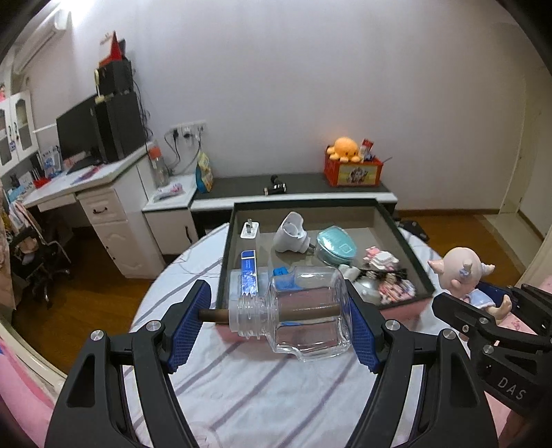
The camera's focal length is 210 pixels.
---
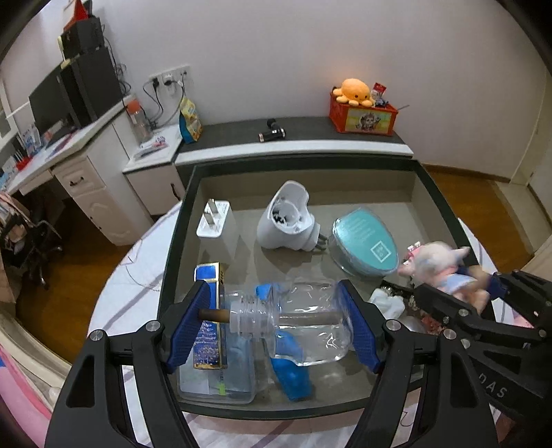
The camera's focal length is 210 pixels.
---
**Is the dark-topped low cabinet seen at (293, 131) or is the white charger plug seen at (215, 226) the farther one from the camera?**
the dark-topped low cabinet

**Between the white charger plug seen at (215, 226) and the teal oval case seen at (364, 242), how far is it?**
13.2 centimetres

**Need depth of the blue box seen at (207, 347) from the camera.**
11.9 centimetres

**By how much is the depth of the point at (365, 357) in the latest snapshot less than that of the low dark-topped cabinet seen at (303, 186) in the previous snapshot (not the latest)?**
114.8 centimetres

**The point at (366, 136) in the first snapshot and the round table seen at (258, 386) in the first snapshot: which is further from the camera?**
the point at (366, 136) in the first snapshot

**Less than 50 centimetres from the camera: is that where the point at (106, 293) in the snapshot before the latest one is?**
no

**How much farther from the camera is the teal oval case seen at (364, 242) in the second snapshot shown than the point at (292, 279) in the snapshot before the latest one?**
7.2 centimetres

